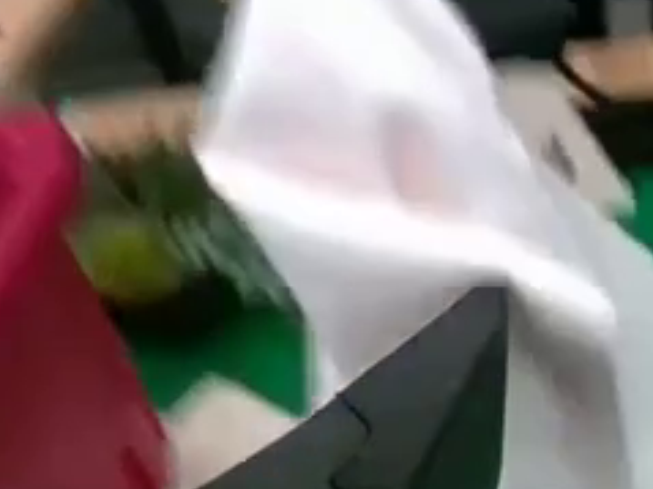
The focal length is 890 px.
- distance camera to the spot at pixel <454, 225>: 4.6 inches.
- 3D distance between the spot at pixel <20, 288> and the spot at pixel <463, 266>: 10.0 inches.
- relative depth the spot at pixel <504, 20> wrt the spot at pixel <463, 266>: 15.6 inches.
